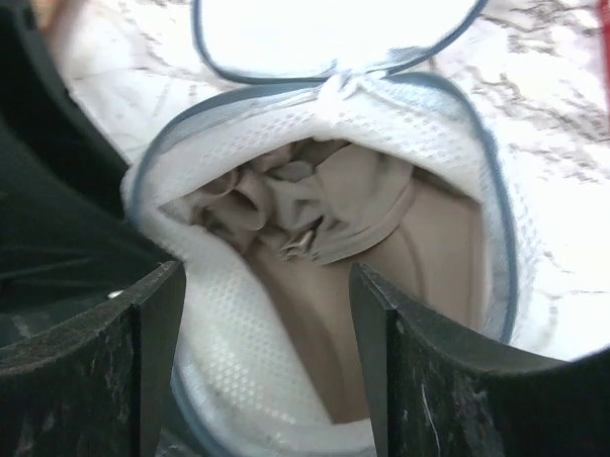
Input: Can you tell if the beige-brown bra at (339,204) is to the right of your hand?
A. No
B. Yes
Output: B
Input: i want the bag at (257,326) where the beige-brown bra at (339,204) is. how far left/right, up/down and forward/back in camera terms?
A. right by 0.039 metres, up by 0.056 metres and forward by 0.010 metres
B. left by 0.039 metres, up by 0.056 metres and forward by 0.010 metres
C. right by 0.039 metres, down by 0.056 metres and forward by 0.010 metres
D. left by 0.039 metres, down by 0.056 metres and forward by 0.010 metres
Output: A
